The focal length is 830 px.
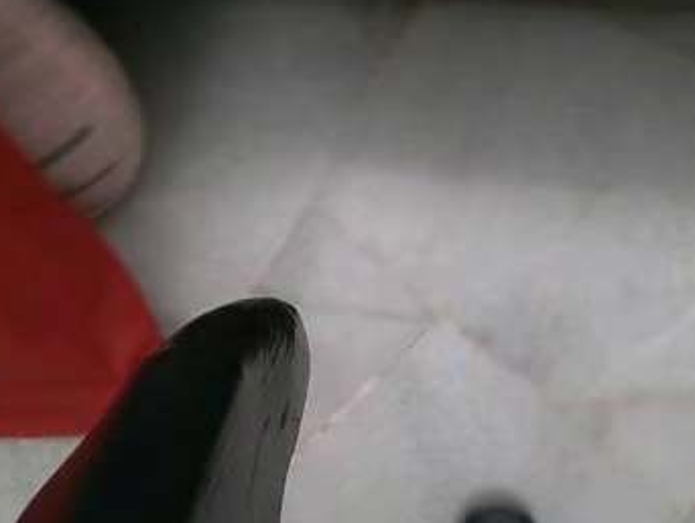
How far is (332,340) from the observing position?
0.681 metres

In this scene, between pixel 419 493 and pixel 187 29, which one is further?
pixel 187 29

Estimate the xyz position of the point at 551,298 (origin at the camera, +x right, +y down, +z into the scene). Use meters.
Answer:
(0.164, 0.030, 0.651)

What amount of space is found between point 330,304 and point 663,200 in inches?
11.15

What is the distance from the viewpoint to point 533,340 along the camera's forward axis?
2.126ft

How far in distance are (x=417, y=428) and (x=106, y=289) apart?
0.890 ft

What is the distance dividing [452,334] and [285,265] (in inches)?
6.03

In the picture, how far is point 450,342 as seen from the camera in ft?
2.169

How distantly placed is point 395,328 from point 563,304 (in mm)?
138

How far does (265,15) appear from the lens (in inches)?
30.15

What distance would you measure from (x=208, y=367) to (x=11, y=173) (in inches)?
19.96

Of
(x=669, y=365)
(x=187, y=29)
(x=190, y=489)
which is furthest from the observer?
(x=187, y=29)

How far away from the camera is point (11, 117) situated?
1.770ft

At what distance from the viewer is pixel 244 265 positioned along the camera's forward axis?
2.331 feet

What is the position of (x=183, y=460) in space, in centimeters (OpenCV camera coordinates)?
(-1.3, 1.5, 6.4)

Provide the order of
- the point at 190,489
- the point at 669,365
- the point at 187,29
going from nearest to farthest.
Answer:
1. the point at 190,489
2. the point at 669,365
3. the point at 187,29

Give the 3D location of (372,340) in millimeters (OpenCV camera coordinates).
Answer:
(21, 66, 674)

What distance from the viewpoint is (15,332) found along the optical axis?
594 mm

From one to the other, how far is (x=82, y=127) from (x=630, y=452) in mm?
480

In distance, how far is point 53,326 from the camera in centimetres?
61.6

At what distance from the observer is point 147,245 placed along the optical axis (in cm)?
73.6

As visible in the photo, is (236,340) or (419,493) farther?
(419,493)

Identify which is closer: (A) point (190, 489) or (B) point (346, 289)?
(A) point (190, 489)
